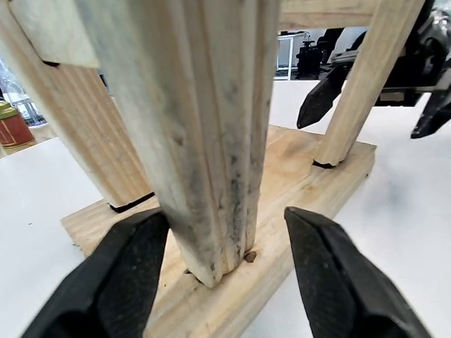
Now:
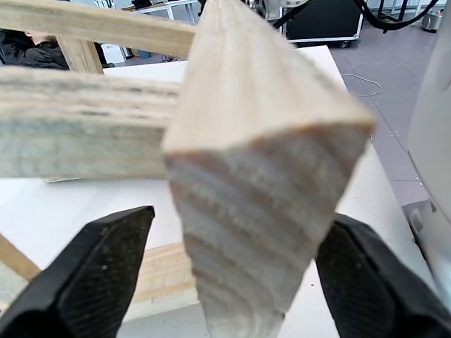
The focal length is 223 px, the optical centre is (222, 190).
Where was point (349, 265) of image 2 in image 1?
on the gripper
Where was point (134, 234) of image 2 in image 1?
on the gripper
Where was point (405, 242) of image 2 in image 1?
out of view
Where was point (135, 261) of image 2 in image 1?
on the gripper
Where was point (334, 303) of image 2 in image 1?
on the gripper
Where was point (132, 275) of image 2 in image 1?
on the gripper
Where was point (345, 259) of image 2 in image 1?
on the gripper
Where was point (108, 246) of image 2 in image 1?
on the gripper
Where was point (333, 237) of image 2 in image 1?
on the gripper
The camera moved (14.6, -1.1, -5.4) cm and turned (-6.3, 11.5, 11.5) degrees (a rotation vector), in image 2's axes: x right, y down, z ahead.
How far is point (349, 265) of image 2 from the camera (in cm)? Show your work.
In image 1: it moves with the camera, so can't triangulate
Depth by eye ≈ 6.5 cm
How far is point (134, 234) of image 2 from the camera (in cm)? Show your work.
In image 1: it moves with the camera, so can't triangulate
Depth by eye ≈ 7.8 cm
